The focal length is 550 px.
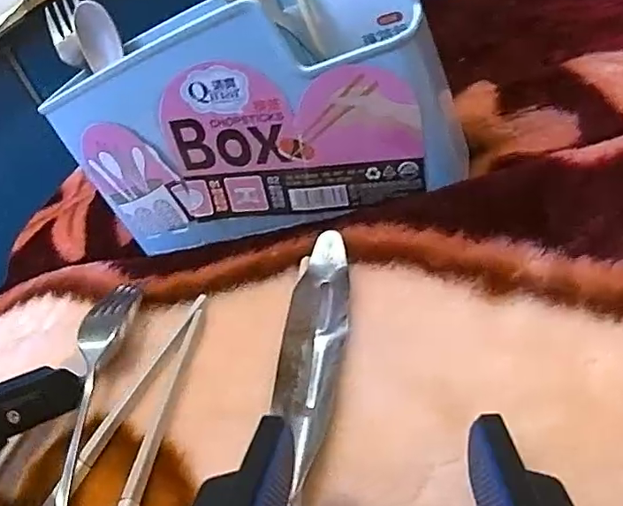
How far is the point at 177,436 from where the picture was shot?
0.18 m

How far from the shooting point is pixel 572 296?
150 millimetres

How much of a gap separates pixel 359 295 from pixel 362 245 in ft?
0.09

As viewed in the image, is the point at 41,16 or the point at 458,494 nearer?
the point at 458,494

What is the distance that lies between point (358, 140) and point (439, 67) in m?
0.06

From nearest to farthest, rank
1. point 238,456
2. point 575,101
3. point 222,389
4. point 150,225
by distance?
point 238,456 < point 222,389 < point 575,101 < point 150,225

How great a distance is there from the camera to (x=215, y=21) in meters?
0.19

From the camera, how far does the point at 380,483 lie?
13.4 cm

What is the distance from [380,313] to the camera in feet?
0.60

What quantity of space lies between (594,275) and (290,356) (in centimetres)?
10.4

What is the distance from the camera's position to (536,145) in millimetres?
244

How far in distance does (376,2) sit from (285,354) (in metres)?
0.16

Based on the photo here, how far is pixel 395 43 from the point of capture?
192 millimetres

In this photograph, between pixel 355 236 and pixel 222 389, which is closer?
pixel 222 389

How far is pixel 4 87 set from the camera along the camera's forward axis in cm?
69.1

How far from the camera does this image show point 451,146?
226 millimetres

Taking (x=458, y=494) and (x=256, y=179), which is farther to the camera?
(x=256, y=179)

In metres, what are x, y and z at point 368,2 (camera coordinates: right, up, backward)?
(0.024, 0.117, -0.233)

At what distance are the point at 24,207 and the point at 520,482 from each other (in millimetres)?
825

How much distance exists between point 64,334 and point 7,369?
0.05 m

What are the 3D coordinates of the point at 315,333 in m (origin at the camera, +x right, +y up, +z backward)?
(0.001, -0.028, -0.186)

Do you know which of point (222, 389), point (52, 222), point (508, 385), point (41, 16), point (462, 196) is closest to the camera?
point (508, 385)

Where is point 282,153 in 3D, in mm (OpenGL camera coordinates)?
(-13, 43, -231)
